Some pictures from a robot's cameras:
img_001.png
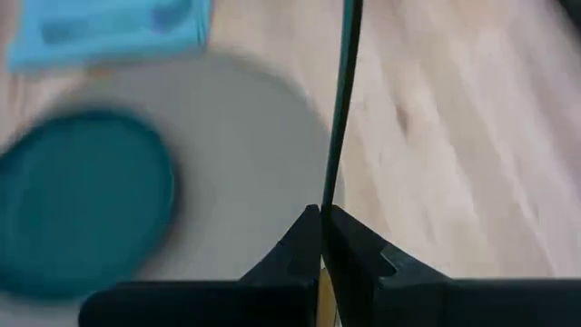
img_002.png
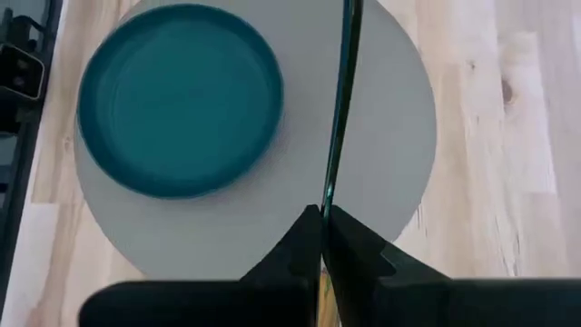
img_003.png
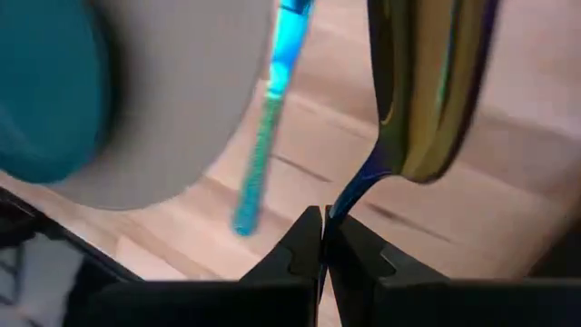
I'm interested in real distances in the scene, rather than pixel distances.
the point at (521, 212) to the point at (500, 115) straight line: 0.06 metres
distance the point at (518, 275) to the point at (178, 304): 0.22 metres
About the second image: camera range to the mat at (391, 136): 0.31 metres
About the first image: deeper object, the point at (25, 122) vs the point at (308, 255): The point at (25, 122)
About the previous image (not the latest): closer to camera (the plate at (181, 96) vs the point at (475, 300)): The point at (475, 300)
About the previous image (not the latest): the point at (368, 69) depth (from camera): 0.32 metres
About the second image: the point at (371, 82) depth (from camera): 0.32 metres
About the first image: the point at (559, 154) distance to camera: 0.30 metres
